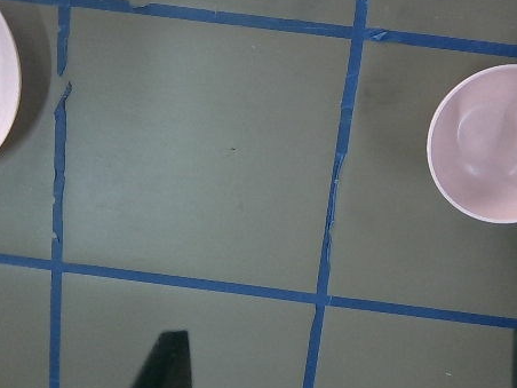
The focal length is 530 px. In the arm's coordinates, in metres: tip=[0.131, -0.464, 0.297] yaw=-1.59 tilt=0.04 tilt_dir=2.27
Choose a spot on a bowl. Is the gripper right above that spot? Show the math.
Bowl: at (508, 147)
Going straight down, the gripper lands at: (336, 170)
Error right in the picture ≈ 0.143 m
Error up in the picture ≈ 0.018 m
Picture right, in the arm's axes = (cos(yaw), sin(yaw)) = (cos(-1.59), sin(-1.59)) = (-0.019, -1.000)
Picture up, in the arm's axes = (-sin(yaw), cos(yaw)) = (1.000, -0.019)
Move = error right × picture right + error up × picture up = 0.143 × (-0.019, -1.000) + 0.018 × (1.000, -0.019) = (0.015, -0.143) m
New position = tip + move = (0.131, -0.464) + (0.015, -0.143) = (0.146, -0.607) m
Length of the move = √(0.015² + (-0.143)²) = 0.144 m
Lined up (within 0.02 m)? 0.144 ≥ 0.02, so no
